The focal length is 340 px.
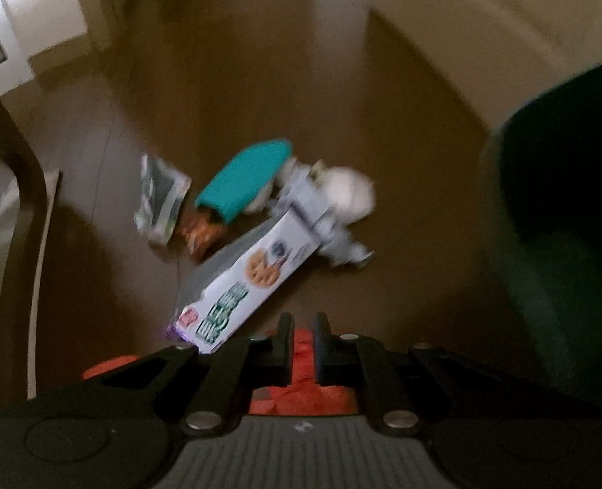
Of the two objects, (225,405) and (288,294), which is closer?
(225,405)

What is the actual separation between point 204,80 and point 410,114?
1.227 feet

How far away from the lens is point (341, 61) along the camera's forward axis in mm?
584

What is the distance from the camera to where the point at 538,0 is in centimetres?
29.8

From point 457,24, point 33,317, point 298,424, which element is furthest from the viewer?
point 457,24

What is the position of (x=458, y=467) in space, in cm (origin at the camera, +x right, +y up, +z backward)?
(2.8, -4.0, -4.6)

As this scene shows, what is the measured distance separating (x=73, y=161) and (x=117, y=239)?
207 millimetres

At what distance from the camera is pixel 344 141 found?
0.48 meters

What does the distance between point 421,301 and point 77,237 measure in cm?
46.1

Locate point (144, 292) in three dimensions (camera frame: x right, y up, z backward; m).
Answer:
(-0.186, -0.057, -0.369)

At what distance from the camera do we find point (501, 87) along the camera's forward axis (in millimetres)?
448

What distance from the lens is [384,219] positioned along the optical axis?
1.382 ft

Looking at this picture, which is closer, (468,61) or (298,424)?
(298,424)

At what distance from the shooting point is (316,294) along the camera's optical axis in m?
0.37

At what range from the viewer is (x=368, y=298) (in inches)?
14.68

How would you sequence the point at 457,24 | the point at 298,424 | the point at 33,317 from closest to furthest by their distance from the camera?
the point at 298,424 < the point at 33,317 < the point at 457,24

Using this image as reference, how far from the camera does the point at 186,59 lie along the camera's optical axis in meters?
0.59

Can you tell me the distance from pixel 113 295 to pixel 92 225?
11.5 cm

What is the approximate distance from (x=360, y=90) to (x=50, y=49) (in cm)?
89.5

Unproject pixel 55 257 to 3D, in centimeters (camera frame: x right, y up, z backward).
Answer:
(-34.7, -1.7, -38.5)

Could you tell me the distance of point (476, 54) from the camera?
474mm

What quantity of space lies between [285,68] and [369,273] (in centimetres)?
41.8

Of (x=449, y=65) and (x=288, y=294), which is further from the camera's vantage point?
(x=449, y=65)
